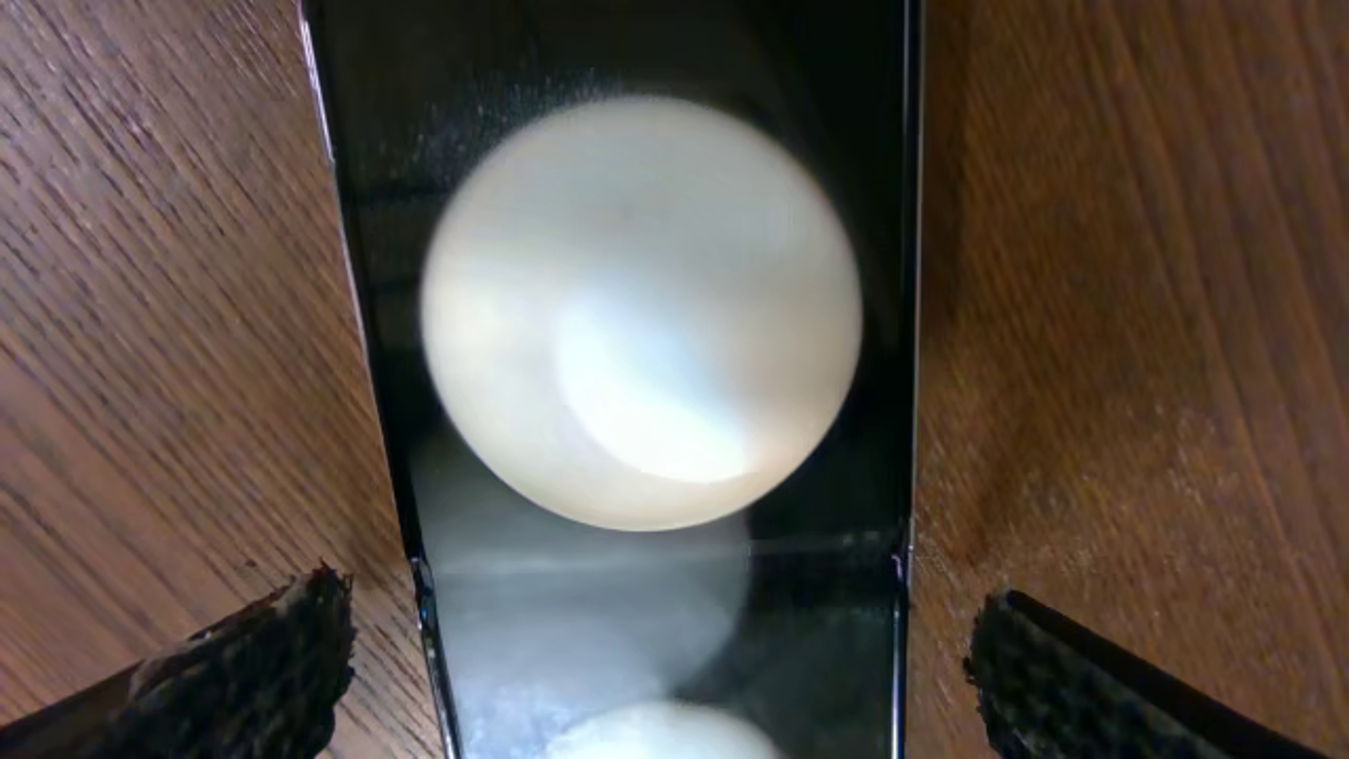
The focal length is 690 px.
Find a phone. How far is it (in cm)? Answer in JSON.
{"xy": [728, 620], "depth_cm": 10.0}
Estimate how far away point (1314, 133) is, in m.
0.094
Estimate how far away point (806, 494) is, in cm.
9.6
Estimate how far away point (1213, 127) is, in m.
0.093
